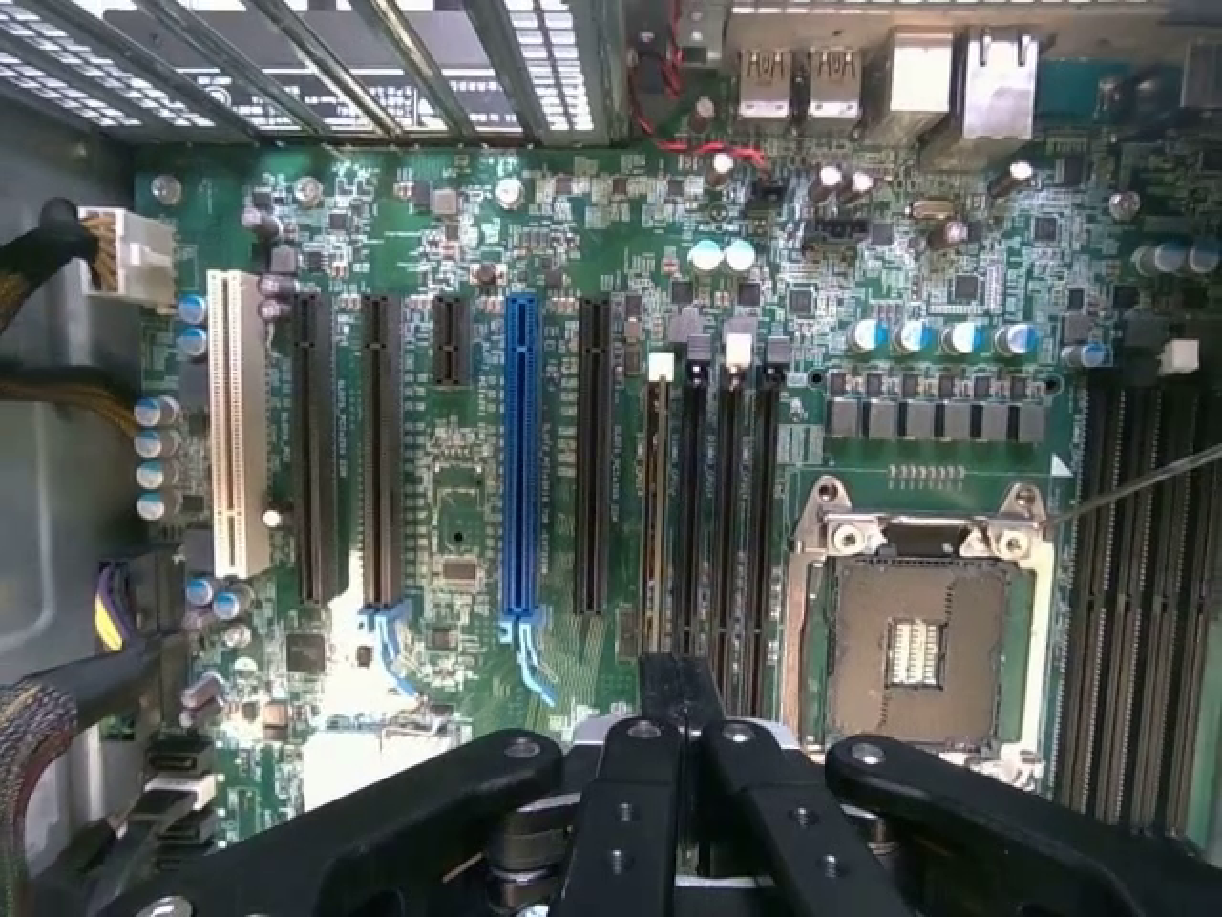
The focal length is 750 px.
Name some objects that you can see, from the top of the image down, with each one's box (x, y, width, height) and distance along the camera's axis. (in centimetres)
1. red wire: [657, 42, 25, 57]; 19.1 cm
2. green motherboard: [137, 63, 1074, 778]; 21.1 cm
3. white power connector: [80, 206, 96, 107]; 19.6 cm
4. black cable bundle: [0, 363, 139, 73]; 20.5 cm

